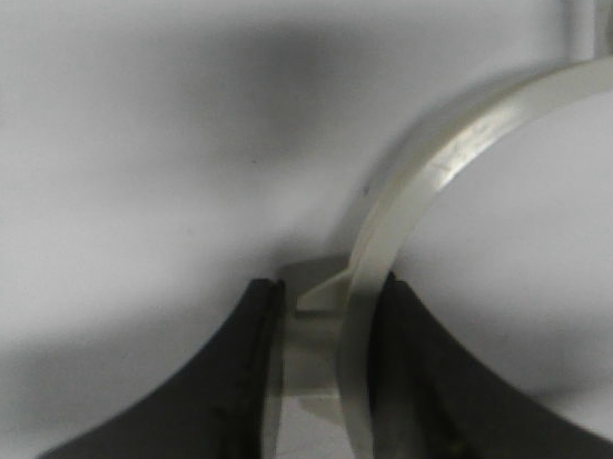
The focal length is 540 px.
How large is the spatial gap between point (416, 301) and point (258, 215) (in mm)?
42

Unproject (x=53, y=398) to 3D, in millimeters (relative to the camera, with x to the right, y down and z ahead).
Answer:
(-57, 38, 129)

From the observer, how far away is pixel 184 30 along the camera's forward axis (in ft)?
0.389

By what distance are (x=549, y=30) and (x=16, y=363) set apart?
0.145m

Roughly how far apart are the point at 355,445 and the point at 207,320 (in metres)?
0.043

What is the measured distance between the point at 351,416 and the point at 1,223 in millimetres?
85

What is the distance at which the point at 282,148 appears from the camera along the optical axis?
0.126 meters

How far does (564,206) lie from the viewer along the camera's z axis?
0.139 meters

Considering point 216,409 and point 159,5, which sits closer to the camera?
point 216,409

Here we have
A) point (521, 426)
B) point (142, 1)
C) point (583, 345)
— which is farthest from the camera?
point (583, 345)

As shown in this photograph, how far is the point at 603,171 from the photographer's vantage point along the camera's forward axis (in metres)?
0.139

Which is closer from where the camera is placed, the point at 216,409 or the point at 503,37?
the point at 216,409

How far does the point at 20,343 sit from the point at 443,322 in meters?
0.099

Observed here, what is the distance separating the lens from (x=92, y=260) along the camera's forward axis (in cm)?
12.5

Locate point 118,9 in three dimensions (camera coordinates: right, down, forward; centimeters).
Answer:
(-4.0, -4.7, 11.6)

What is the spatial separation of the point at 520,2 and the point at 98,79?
98 mm

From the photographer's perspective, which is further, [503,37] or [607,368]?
[607,368]

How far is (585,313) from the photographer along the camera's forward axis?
5.72 inches

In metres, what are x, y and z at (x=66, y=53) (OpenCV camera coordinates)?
(-0.051, -0.037, 0.116)

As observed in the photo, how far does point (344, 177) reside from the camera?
12.9 cm

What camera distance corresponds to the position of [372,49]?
0.408 feet

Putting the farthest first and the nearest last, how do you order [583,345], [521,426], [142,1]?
1. [583,345]
2. [142,1]
3. [521,426]

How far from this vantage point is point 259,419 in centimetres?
8.2
